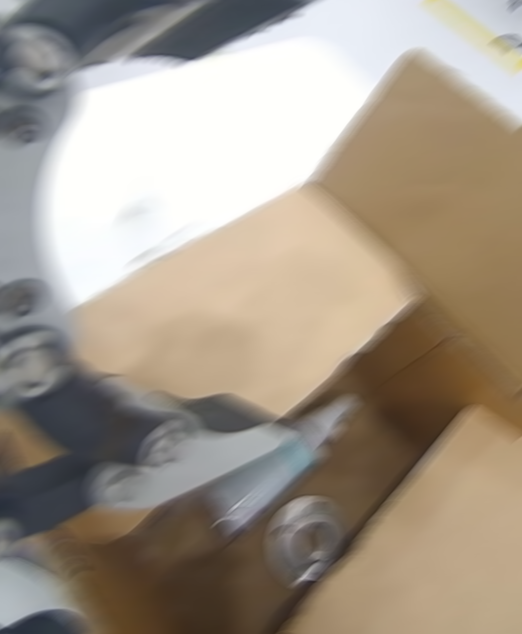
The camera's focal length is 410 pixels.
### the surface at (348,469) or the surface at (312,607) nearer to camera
the surface at (312,607)

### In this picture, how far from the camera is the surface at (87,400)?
0.078 meters

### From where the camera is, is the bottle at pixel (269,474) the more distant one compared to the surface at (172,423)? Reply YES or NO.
YES

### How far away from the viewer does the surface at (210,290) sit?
0.259 meters

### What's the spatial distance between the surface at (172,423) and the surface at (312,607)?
0.210 meters

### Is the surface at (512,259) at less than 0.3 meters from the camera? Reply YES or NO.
YES

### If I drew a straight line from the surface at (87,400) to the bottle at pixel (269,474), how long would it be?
0.282 meters

